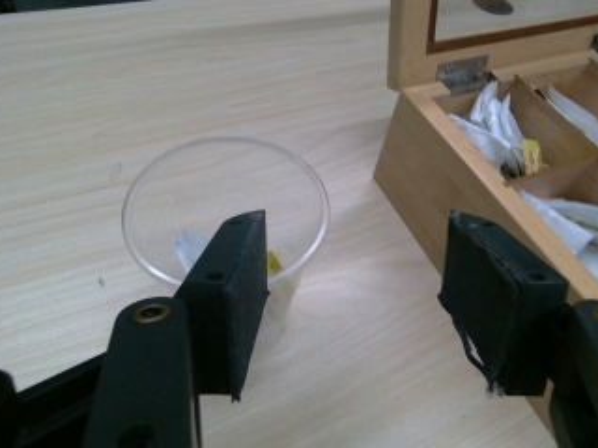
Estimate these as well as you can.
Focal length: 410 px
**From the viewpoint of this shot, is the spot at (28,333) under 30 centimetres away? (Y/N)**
Y

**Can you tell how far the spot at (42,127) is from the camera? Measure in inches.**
11.7 inches

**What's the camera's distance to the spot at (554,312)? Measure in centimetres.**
7.0 centimetres

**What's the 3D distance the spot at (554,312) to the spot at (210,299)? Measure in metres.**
0.062 metres

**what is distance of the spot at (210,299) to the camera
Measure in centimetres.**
7.3 centimetres

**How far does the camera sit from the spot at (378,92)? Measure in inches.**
13.7 inches

